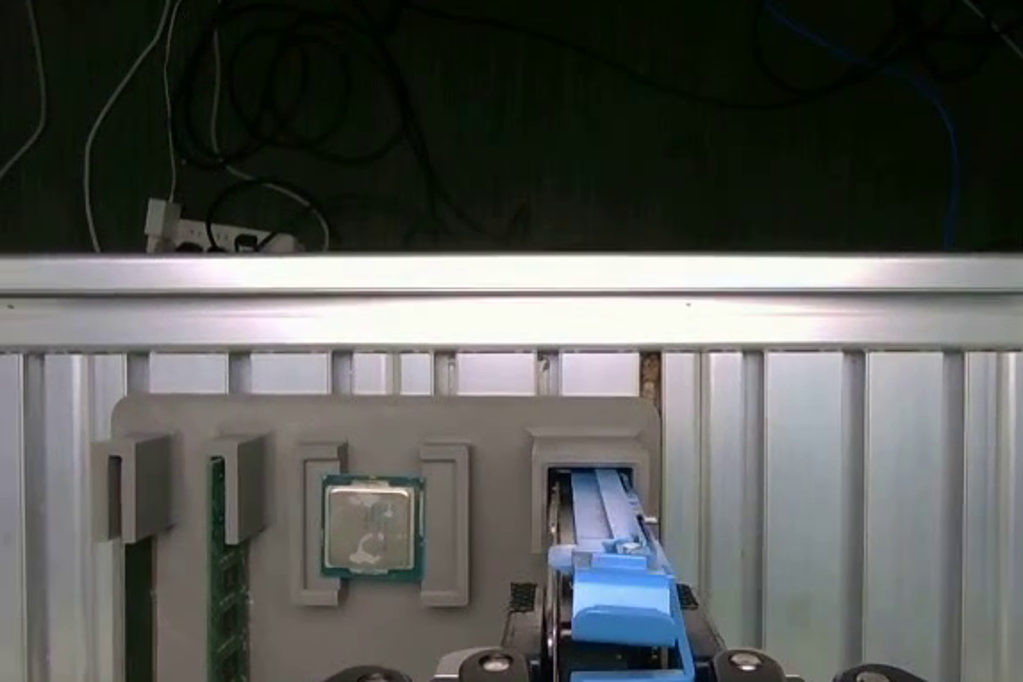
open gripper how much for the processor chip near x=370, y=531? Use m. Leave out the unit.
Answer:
0.036
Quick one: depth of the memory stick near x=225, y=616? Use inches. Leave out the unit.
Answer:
9.8
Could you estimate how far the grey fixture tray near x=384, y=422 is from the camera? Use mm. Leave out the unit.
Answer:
264
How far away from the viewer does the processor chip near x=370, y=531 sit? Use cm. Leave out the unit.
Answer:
25.4
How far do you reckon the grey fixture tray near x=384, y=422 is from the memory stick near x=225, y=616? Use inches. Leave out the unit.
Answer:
3.4
